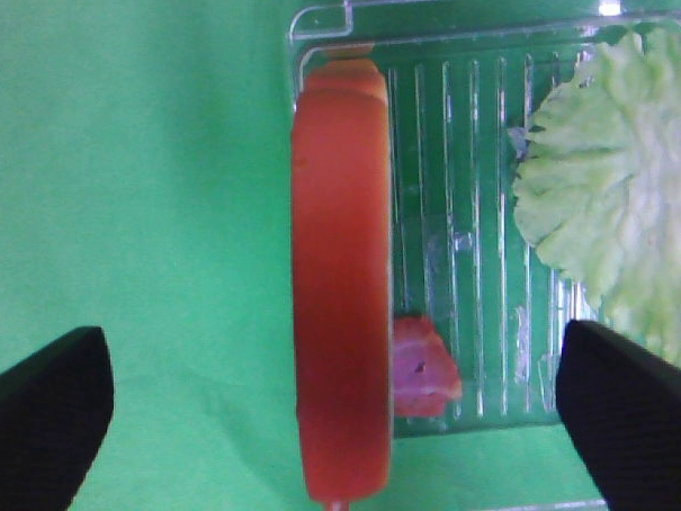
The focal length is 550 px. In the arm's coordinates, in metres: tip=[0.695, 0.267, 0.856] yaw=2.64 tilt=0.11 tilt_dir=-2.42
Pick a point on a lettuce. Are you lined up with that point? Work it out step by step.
Lettuce: pixel (605, 185)
Spot straight below the gripper: (334, 362)
Error right in the image: about 0.113 m
Error up in the image: about 0.019 m
Image right, in the arm's axes = (cos(yaw), sin(yaw)) = (cos(2.64), sin(2.64)) = (-0.877, 0.481)
Image up, in the arm's axes = (-sin(yaw), cos(yaw)) = (-0.481, -0.877)
Move = error right * image right + error up * image up = 0.113 * (-0.877, 0.481) + 0.019 * (-0.481, -0.877) = (-0.108, 0.038) m
Target = tip + move = (0.695, 0.267) + (-0.108, 0.038) = (0.587, 0.305) m
Length of the move = sqrt((-0.108)^2 + 0.038^2) = 0.114 m
Lined up (within 0.02 m)? 0.114 >= 0.02, so no
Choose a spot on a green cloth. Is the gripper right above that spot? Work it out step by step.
Green cloth: pixel (135, 110)
Spot straight below the gripper: (334, 362)
Error right in the image: about -0.075 m
Error up in the image: about 0.042 m
Image right, in the arm's axes = (cos(yaw), sin(yaw)) = (cos(2.64), sin(2.64)) = (-0.877, 0.481)
Image up, in the arm's axes = (-sin(yaw), cos(yaw)) = (-0.481, -0.877)
Move = error right * image right + error up * image up = -0.075 * (-0.877, 0.481) + 0.042 * (-0.481, -0.877) = (0.046, -0.073) m
Target = tip + move = (0.695, 0.267) + (0.046, -0.073) = (0.741, 0.194) m
Length of the move = sqrt(0.046^2 + (-0.073)^2) = 0.086 m
Lined up (within 0.02 m)? 0.086 >= 0.02, so no
